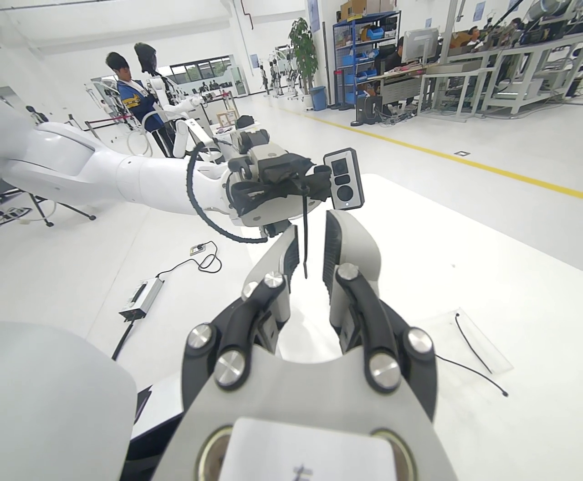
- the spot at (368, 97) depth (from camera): 353cm
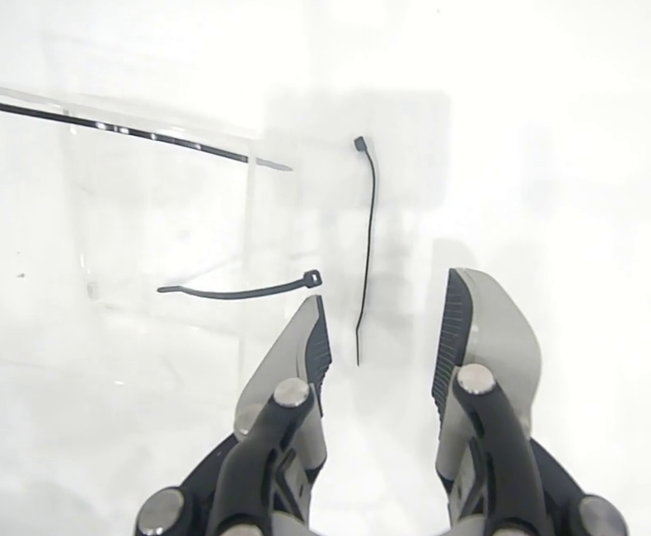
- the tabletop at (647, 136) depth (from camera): 11cm
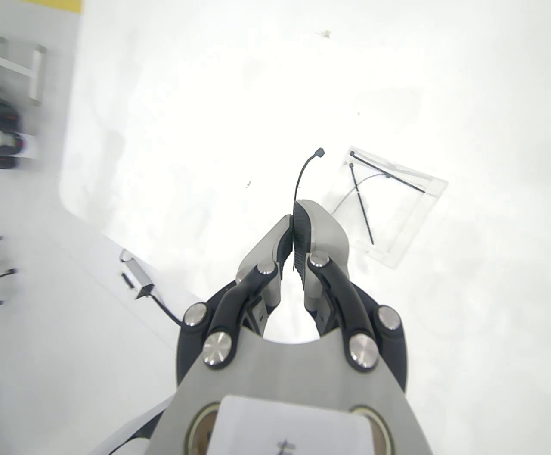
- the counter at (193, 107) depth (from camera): 30cm
